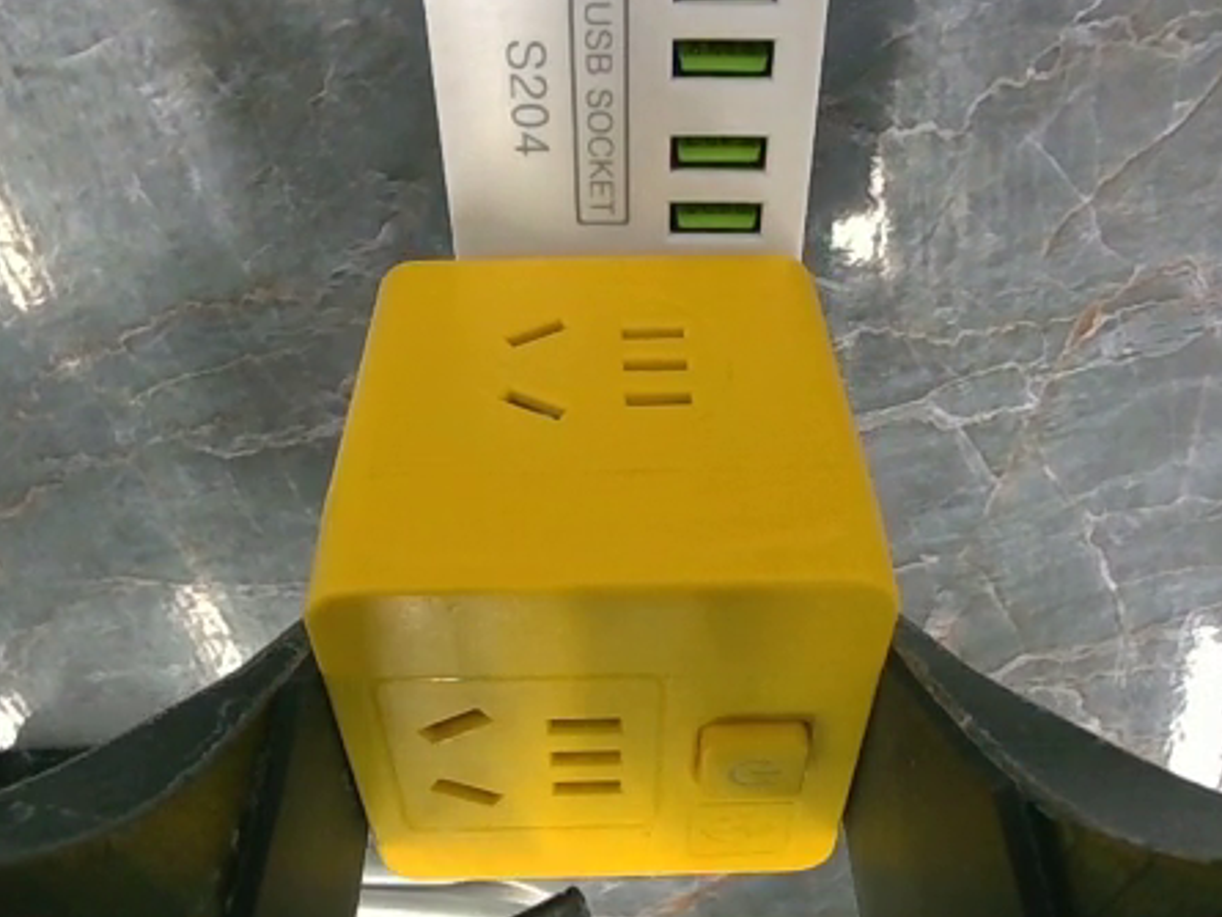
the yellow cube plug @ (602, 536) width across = 5.8 cm
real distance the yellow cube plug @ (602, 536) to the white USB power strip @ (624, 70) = 6.2 cm
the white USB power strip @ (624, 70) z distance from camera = 13.5 cm
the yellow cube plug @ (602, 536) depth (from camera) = 10.9 cm
